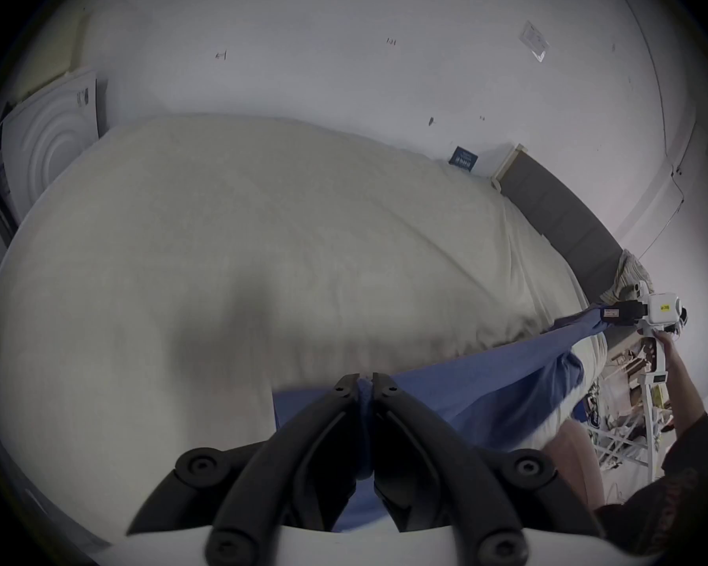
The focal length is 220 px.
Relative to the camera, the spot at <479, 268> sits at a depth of 45 cm.
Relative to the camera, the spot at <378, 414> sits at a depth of 8 cm.
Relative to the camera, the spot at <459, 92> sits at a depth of 73 cm.
